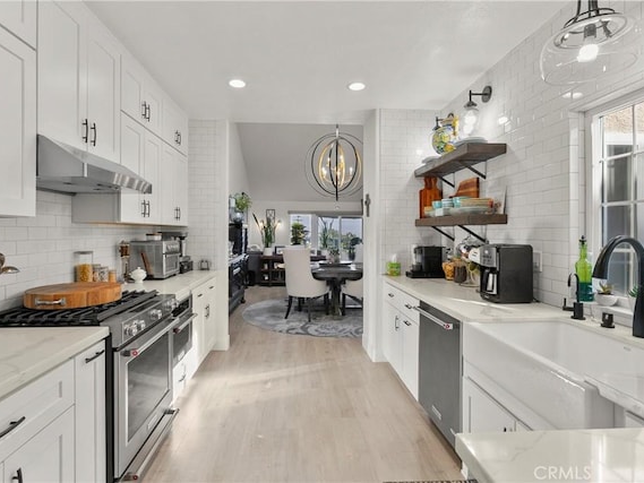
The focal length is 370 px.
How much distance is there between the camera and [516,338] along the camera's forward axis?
1.88 metres

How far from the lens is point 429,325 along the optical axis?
2.38 m

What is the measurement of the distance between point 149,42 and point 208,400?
8.30 ft

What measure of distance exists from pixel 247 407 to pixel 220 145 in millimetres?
2618

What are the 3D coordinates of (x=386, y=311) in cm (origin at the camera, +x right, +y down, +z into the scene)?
(60, 66, 351)

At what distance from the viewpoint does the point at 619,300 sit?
6.01 ft

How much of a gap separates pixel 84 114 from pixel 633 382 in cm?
255

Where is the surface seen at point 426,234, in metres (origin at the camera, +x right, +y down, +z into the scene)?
(1.05, -0.07, 3.78)

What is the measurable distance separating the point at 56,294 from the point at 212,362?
2.07 metres

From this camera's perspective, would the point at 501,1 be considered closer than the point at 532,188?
Yes

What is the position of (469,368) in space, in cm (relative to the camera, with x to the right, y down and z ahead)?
(74, 64, 189)

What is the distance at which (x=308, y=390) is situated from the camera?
119 inches

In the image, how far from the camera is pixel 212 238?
3.96m

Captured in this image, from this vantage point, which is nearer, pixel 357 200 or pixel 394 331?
pixel 394 331

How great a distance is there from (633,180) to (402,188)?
2059mm

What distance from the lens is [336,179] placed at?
15.4 ft

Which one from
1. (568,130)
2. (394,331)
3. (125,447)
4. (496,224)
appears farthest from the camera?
(394,331)

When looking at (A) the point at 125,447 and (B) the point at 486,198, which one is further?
(B) the point at 486,198

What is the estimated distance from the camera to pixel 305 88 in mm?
3125

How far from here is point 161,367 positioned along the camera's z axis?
2193 mm

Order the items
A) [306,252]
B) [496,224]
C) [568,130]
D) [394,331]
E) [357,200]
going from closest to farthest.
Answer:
[568,130] → [496,224] → [394,331] → [306,252] → [357,200]

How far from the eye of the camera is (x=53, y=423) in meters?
1.26

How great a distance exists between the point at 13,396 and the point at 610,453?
1.43 m
